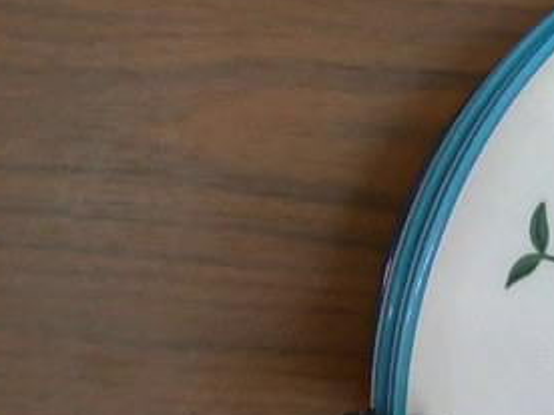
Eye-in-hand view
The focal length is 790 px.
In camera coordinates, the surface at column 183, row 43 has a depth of 21.5 centimetres.
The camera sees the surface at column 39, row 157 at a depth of 21.6 centimetres.
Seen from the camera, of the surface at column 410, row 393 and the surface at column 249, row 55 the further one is the surface at column 249, row 55.
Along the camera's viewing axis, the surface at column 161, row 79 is 21.5 centimetres out.
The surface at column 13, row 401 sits 21.6 centimetres from the camera.
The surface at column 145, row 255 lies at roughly 21.5 centimetres from the camera.
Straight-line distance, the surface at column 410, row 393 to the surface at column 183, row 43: 11.2 centimetres.
